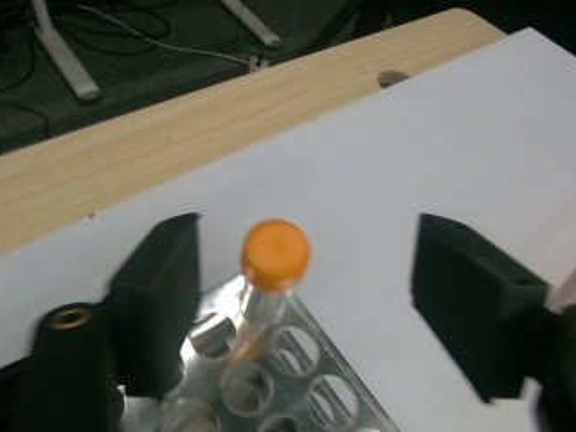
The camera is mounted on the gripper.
Please compare the orange-capped tube at (272, 270) and the steel rack at (314, 378) and say which is nearer to the camera. Answer in a sentence.
Answer:
Of the orange-capped tube at (272, 270) and the steel rack at (314, 378), the shallower in depth is the orange-capped tube.
Can you tell if the spot at pixel (321, 312) is more than 100mm away from the camera?
Answer:
Yes.
Estimate the camera's range to the spot at pixel (400, 179). Answer in a sentence.
Answer:
The scene depth at the spot at pixel (400, 179) is 328mm.
What is the direct line distance between the orange-capped tube at (272, 270) and the spot at pixel (485, 369)? Answer in a sentence.
Answer:
The Euclidean distance from the orange-capped tube at (272, 270) to the spot at pixel (485, 369) measures 61mm.
Is the spot at pixel (549, 90) further back in the scene than the spot at pixel (67, 198)?
Answer:
Yes.
